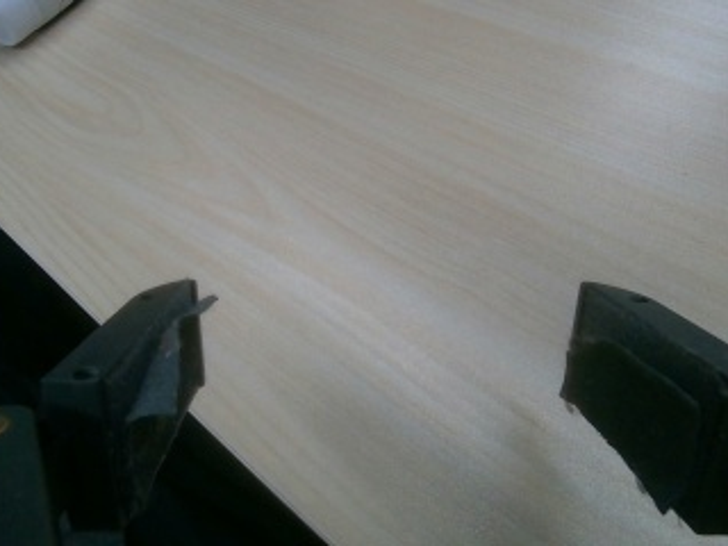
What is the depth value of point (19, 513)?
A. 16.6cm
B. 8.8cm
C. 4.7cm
C
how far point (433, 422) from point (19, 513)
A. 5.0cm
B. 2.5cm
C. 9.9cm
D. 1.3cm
C
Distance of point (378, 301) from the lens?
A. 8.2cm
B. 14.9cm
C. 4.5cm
B
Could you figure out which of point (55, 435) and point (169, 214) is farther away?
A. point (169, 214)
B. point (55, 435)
A
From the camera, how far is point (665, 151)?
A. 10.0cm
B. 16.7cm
B
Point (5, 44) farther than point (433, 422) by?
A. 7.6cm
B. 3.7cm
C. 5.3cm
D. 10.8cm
D
